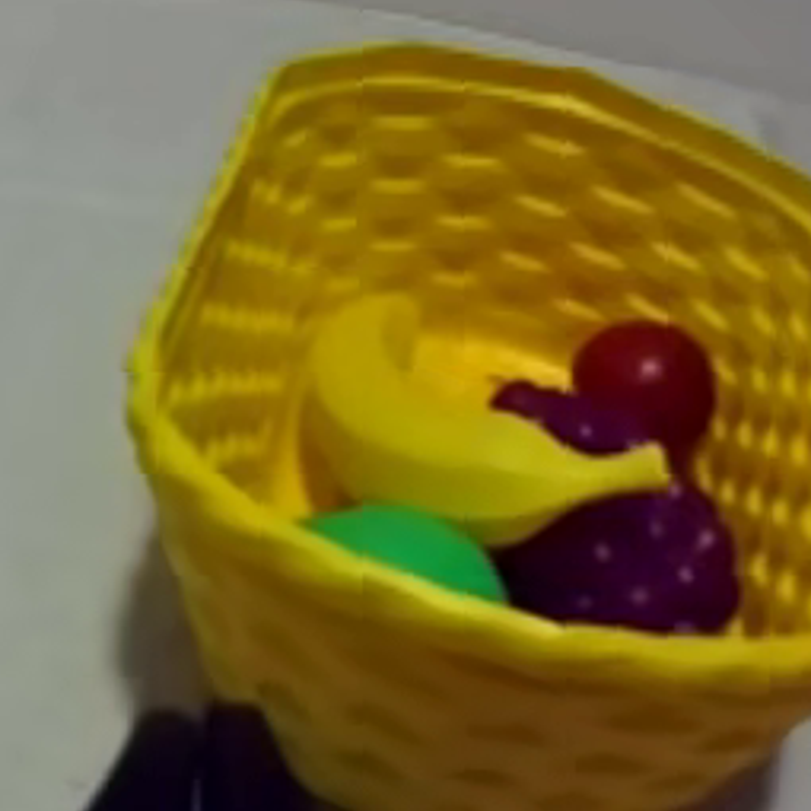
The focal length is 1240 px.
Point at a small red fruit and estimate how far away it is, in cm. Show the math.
Position in the image: (644, 373)
Edges: (594, 337), (710, 415)
Apparent size = √((710 - 594)² + (415 - 337)²) = 140 px
Real size ≈ 4.4 cm
Distance = focal length × real size / apparent size = 1240 × 4.4 / 140 = 39.0 cm
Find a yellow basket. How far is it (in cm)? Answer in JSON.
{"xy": [545, 698], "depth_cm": 21.8}
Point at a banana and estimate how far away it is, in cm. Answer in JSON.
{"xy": [430, 437], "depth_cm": 30.5}
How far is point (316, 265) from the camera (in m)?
0.37
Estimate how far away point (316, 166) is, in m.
0.36
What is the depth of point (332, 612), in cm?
22.0
